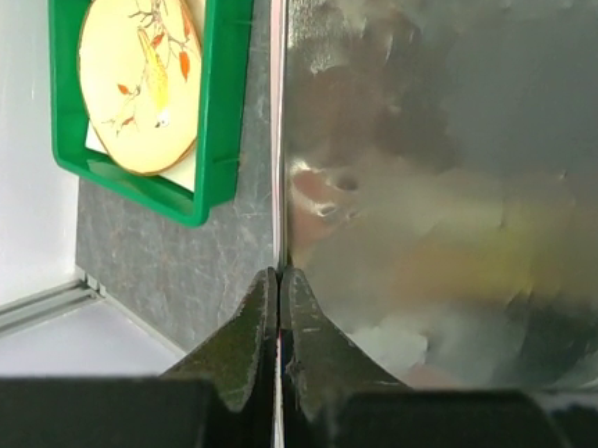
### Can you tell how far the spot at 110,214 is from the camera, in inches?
It's roughly 27.0 in from the lens.

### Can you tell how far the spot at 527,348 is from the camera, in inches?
It's roughly 8.4 in from the lens.

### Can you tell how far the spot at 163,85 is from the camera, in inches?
It's roughly 21.1 in from the lens.

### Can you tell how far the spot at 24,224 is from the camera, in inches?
It's roughly 27.6 in from the lens.

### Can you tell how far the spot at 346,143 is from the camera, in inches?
It's roughly 5.8 in from the lens.

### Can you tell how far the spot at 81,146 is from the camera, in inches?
It's roughly 24.7 in from the lens.

